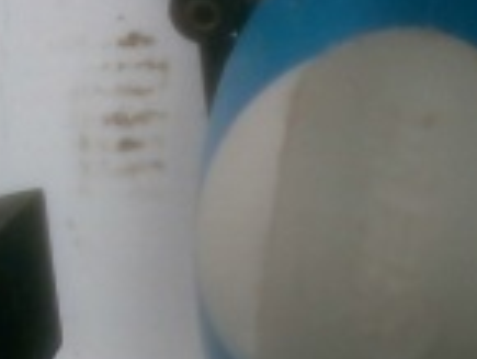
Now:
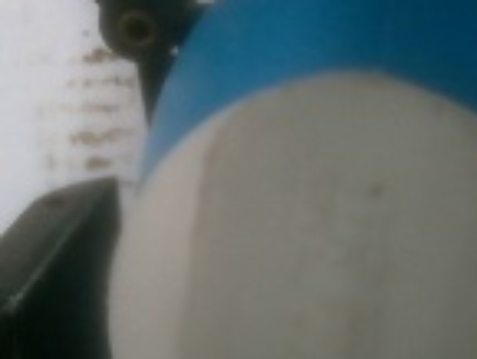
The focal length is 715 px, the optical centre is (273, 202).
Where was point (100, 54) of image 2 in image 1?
[134, 38]
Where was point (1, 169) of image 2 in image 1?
[36, 149]
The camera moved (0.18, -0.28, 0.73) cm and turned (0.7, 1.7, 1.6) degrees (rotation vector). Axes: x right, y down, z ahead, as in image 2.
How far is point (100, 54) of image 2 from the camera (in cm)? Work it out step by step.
Match in image 1: (134, 38)
Lens distortion: small
Without the rotation = (134, 38) rotated by (-0.7, -1.7, -1.6) degrees = (108, 50)
Parallax in x = 108 - 100 = 8 px, too small to triangulate
Depth by eye ~ 29.8 cm
